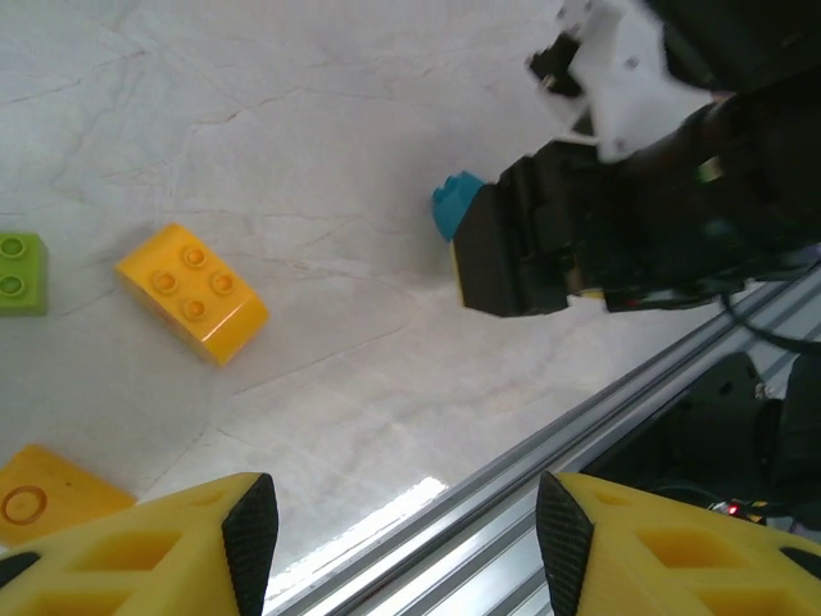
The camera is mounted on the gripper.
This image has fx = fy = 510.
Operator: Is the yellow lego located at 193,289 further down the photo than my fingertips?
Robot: no
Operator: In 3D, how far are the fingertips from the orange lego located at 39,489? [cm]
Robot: approximately 16.3 centimetres
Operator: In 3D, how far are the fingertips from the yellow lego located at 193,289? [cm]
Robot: approximately 15.4 centimetres
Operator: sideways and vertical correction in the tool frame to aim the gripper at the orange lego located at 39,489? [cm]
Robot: 13.3 centimetres to the left and 6.6 centimetres down
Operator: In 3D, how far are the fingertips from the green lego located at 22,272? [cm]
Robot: approximately 19.8 centimetres
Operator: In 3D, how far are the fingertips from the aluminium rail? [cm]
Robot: approximately 25.7 centimetres
